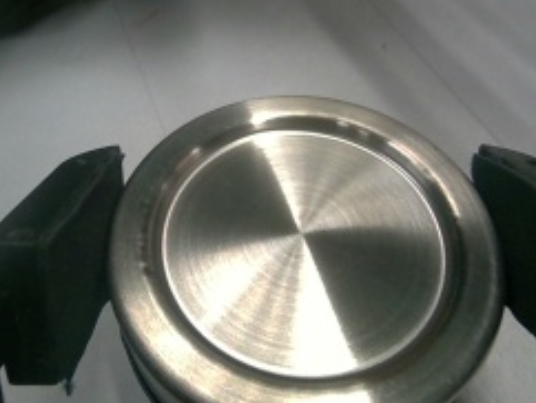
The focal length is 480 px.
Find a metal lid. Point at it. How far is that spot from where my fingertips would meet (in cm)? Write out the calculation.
Where the fingertips would meet: at (292, 176), depth ≈ 11.2 cm
Metal lid: at (308, 295), depth ≈ 7.3 cm
Forward = object depth − fingertip depth = 7.3 − 11.2 = -3.9 cm
Right of the fingertips ≈ 0.0 cm
Down from the fingertips ≈ 1.6 cm
Total distance = √(forward² + right² + down²) = √((-3.9)² + 0.0² + 1.6²) = 4.2 cm
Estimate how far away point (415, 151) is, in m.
0.09
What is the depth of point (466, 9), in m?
0.18
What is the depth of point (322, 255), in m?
0.08
